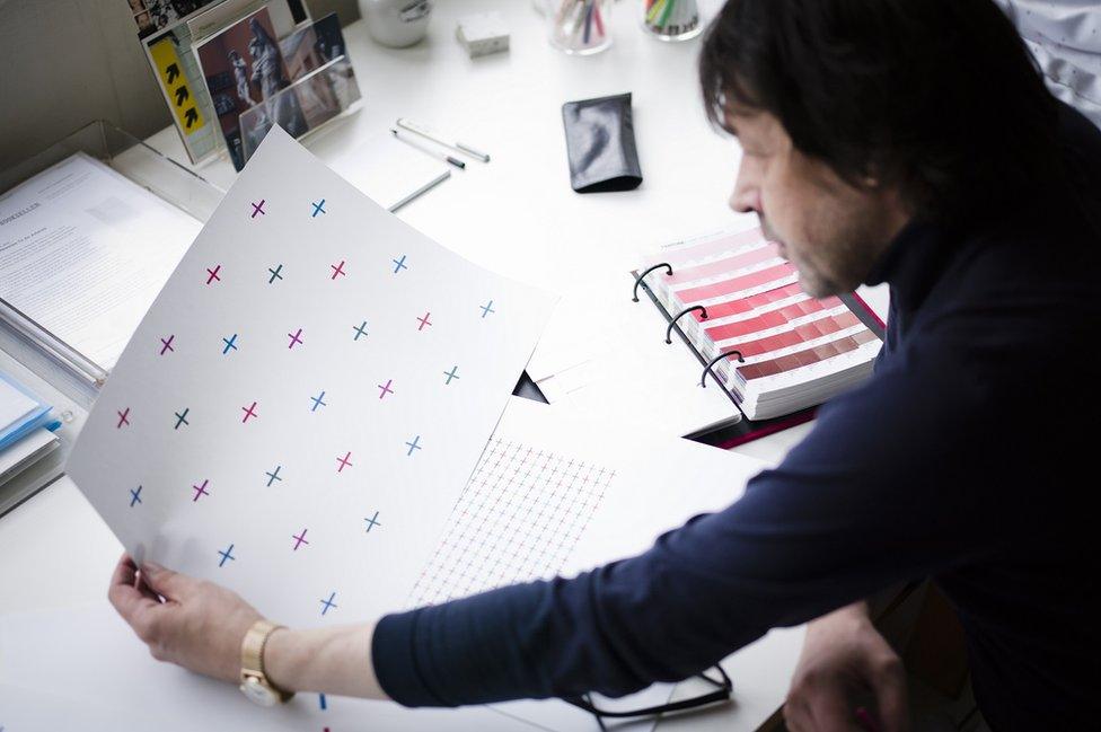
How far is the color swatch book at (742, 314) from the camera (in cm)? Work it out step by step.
Opposite edges: (699, 238), (832, 398)
Physical size across the view ~ 23.0 cm
Apparent size = sqrt((832 - 699)**2 + (398 - 238)**2) = 208 px
Focal length ~ 1050 px
Depth = focal length * physical size / apparent size = 1050 * 23.0 / 208 = 116.1 cm
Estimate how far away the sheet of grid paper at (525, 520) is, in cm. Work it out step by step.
Opposite edges: (503, 436), (413, 605)
Physical size across the view ~ 18.3 cm
Apparent size = sqrt((503 - 413)**2 + (605 - 436)**2) = 191 px
Depth = focal length * physical size / apparent size = 1050 * 18.3 / 191 = 100.6 cm
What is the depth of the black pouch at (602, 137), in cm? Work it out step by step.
Opposite edges: (595, 98), (608, 192)
Physical size across the view ~ 13.1 cm
Apparent size = sqrt((608 - 595)**2 + (192 - 98)**2) = 95 px
Depth = focal length * physical size / apparent size = 1050 * 13.1 / 95 = 144.8 cm
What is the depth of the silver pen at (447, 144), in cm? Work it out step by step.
Opposite edges: (396, 122), (489, 160)
Physical size across the view ~ 14.2 cm
Apparent size = sqrt((489 - 396)**2 + (160 - 122)**2) = 100 px
Depth = focal length * physical size / apparent size = 1050 * 14.2 / 100 = 149.1 cm
